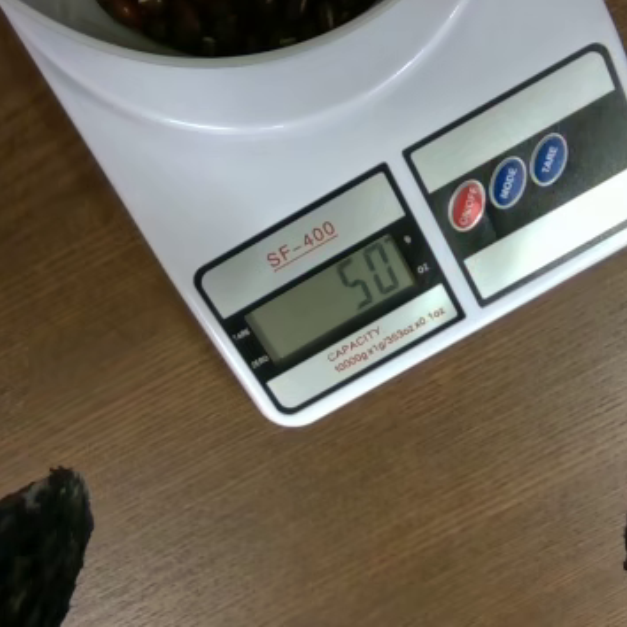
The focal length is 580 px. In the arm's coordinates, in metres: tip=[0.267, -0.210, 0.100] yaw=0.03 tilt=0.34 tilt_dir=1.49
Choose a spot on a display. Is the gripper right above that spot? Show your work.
Display: at (342, 317)
Where the gripper would land: (355, 379)
Gap right in the picture ≈ -0.004 m
Gap up in the picture ≈ 0.020 m
Picture right, in the arm's axes = (cos(yaw), sin(yaw)) = (cos(0.03), sin(0.03)) = (1.000, 0.030)
Picture up, in the arm's axes = (-sin(yaw), cos(yaw)) = (-0.030, 1.000)
Move = gap right * picture right + gap up * picture up = -0.004 * (1.000, 0.030) + 0.020 * (-0.030, 1.000) = (-0.005, 0.020) m
Target = tip + move = (0.267, -0.210) + (-0.005, 0.020) = (0.262, -0.190) m
Length of the move = sqrt((-0.005)^2 + 0.020^2) = 0.021 m
Lined up (within 0.02 m)? 0.021 >= 0.02, so no
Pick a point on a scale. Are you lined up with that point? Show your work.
Scale: at (510, 220)
Where the gripper would land: (355, 379)
Gap right in the picture ≈ 0.049 m
Gap up in the picture ≈ 0.052 m
Picture right, in the arm's axes = (cos(yaw), sin(yaw)) = (cos(0.03), sin(0.03)) = (1.000, 0.030)
Picture up, in the arm's axes = (-sin(yaw), cos(yaw)) = (-0.030, 1.000)
Move = gap right * picture right + gap up * picture up = 0.049 * (1.000, 0.030) + 0.052 * (-0.030, 1.000) = (0.047, 0.053) m
Target = tip + move = (0.267, -0.210) + (0.047, 0.053) = (0.314, -0.157) m
Length of the move = sqrt(0.047^2 + 0.053^2) = 0.071 m
Lined up (within 0.02 m)? 0.071 >= 0.02, so no
